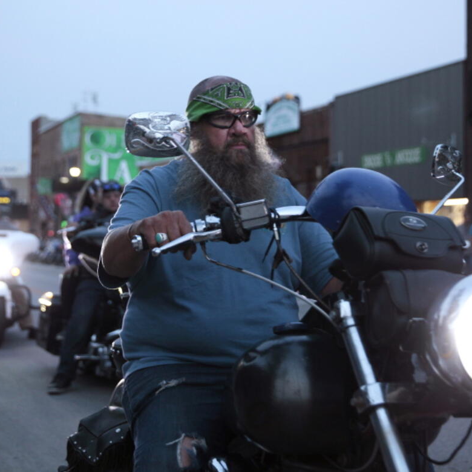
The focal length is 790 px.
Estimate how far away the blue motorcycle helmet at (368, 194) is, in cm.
206.4
